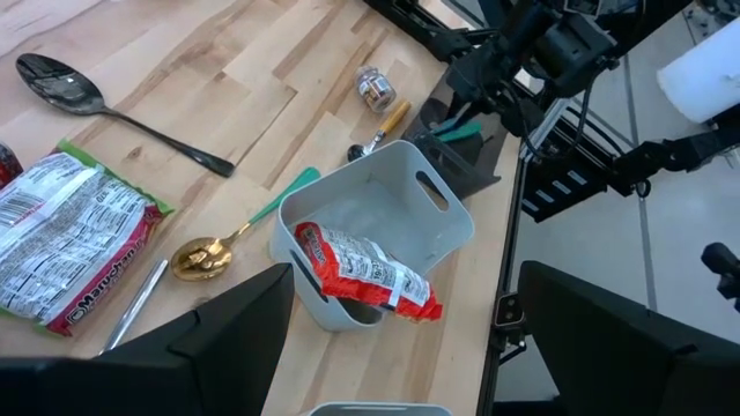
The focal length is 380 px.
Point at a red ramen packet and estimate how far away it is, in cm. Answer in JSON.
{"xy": [361, 275], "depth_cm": 30.0}
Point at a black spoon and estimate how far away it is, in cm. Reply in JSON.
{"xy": [54, 81], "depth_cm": 33.7}
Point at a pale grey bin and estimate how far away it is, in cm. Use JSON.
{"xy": [368, 201], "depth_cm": 46.4}
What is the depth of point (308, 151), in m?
0.461
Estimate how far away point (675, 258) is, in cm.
242.2
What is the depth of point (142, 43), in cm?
42.3
